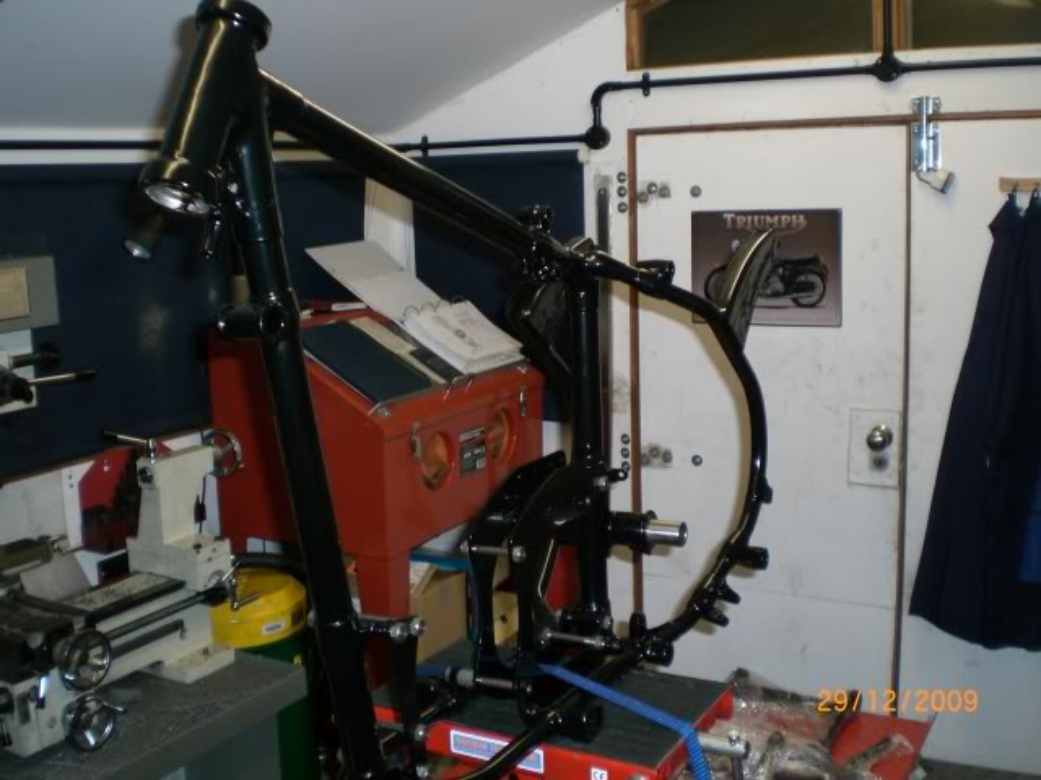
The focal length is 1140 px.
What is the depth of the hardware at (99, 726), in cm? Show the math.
Edges: (103, 697), (77, 749)
Actual size ≈ 9.8 cm
Size in the image = sqrt((103 - 77)^2 + (749 - 697)^2) = 58 px
Distance from the camera = focal length * actual size / size in the image = 1140 * 9.8 / 58 = 192.6 cm
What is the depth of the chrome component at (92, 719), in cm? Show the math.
Edges: (104, 697), (77, 749)
Actual size ≈ 9.9 cm
Size in the image = sqrt((104 - 77)^2 + (749 - 697)^2) = 59 px
Distance from the camera = focal length * actual size / size in the image = 1140 * 9.9 / 59 = 191.3 cm
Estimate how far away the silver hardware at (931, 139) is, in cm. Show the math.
Edges: (921, 96), (939, 193)
Actual size ≈ 23.9 cm
Size in the image = sqrt((939 - 921)^2 + (193 - 96)^2) = 99 px
Distance from the camera = focal length * actual size / size in the image = 1140 * 23.9 / 99 = 275.2 cm
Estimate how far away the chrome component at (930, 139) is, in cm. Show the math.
Edges: (920, 96), (938, 192)
Actual size ≈ 23.7 cm
Size in the image = sqrt((938 - 920)^2 + (192 - 96)^2) = 98 px
Distance from the camera = focal length * actual size / size in the image = 1140 * 23.7 / 98 = 275.7 cm
